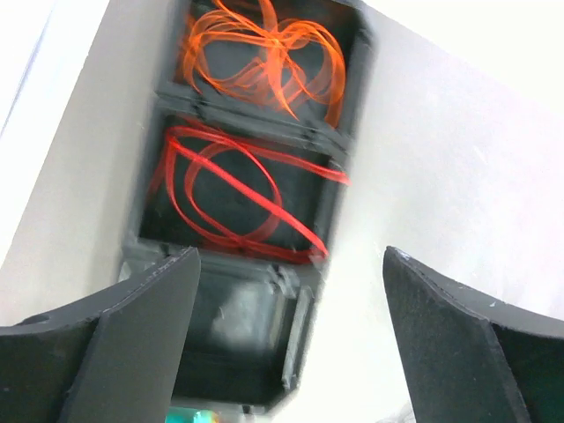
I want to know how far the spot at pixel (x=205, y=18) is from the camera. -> 0.326m.
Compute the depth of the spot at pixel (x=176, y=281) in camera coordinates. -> 0.121m.
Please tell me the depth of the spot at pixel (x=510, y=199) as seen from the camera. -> 0.412m.
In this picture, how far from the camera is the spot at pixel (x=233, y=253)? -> 0.344m.
